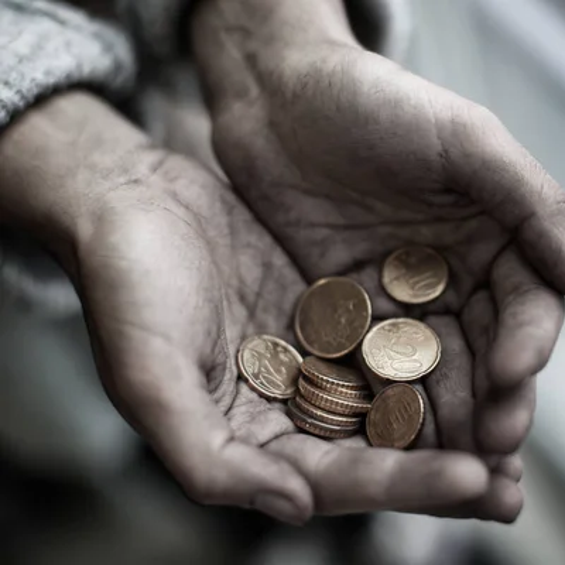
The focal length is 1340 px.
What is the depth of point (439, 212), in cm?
37.8
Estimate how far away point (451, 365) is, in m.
0.359
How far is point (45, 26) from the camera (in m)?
0.395
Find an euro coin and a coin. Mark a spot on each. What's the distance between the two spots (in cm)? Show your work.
Euro coin: pixel (332, 317), depth ≈ 38.0 cm
Coin: pixel (401, 349), depth ≈ 36.8 cm
Offset across the image ≈ 2.2 cm
Depth offset = 38.0 − 36.8 = 1.2 cm
Straight-line distance = √(offset across the image² + depth offset²) = √(2.2² + 1.2²) = 2.5 cm
